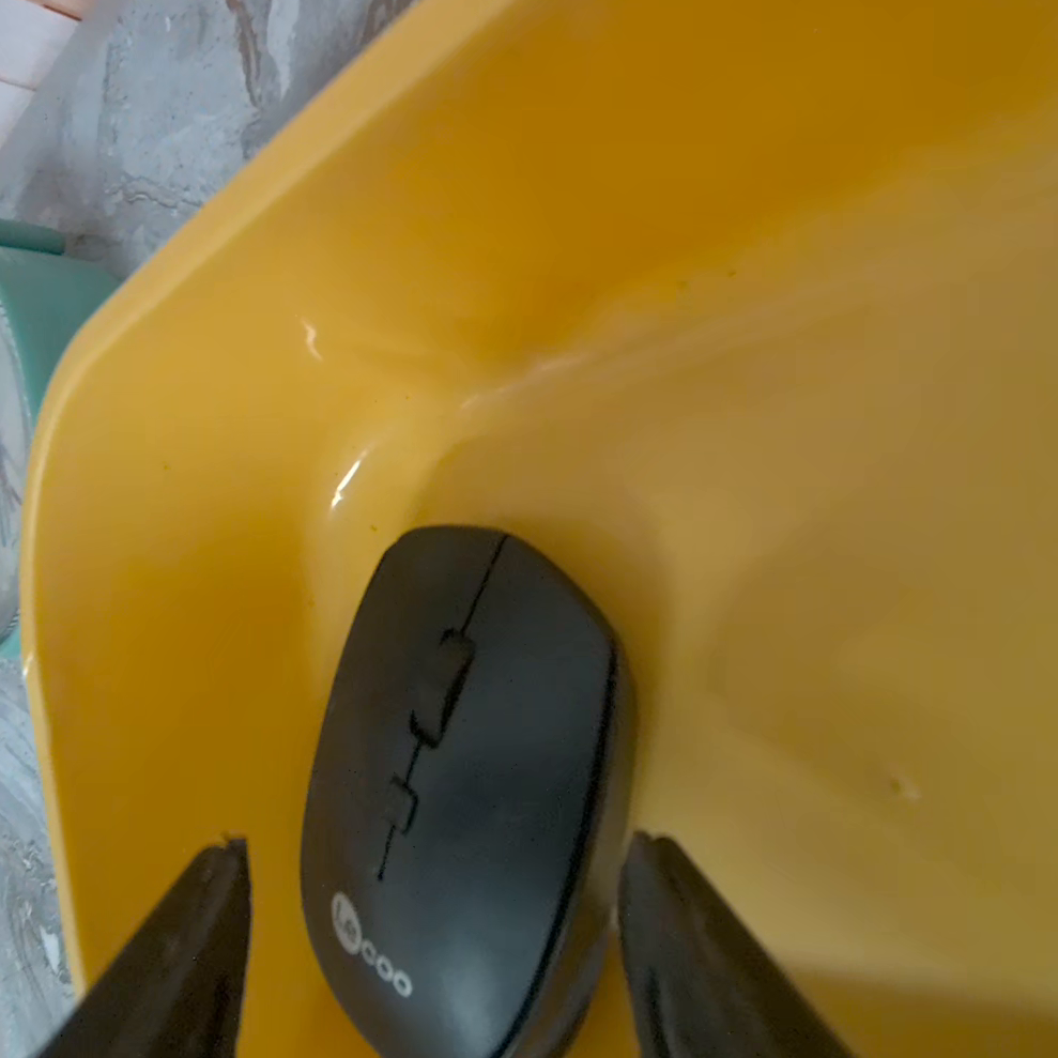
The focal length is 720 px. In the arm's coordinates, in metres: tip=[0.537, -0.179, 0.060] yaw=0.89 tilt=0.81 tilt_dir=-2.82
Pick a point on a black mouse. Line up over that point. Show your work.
Black mouse: pixel (459, 801)
Spot straight below the gripper: (496, 822)
Gap right in the image ≈ -0.007 m
Gap up in the image ≈ 0.001 m
Image right, in the arm's axes = (cos(yaw), sin(yaw)) = (cos(0.89), sin(0.89)) = (0.629, 0.777)
Image up, in the arm's axes = (-sin(yaw), cos(yaw)) = (-0.777, 0.629)
Move = gap right · image right + gap up · image up = -0.007 · (0.629, 0.777) + 0.001 · (-0.777, 0.629) = (-0.005, -0.005) m
New position = tip + move = (0.537, -0.179) + (-0.005, -0.005) = (0.532, -0.184) m
Distance to move = √((-0.005)² + (-0.005)²) = 0.007 m
Lined up to begin with (within 0.02 m)? 0.007 < 0.02, so yes
